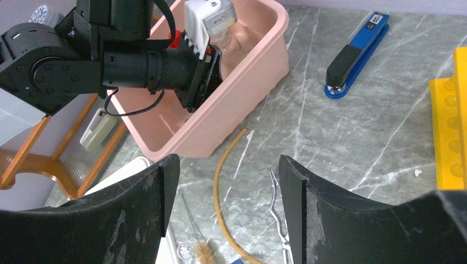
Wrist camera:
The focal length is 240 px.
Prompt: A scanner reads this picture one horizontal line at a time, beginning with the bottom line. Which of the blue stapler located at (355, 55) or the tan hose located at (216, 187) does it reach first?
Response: the tan hose

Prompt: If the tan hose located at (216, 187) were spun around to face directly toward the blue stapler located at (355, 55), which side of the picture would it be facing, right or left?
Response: right

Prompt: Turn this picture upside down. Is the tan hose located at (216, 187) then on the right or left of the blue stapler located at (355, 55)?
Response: right

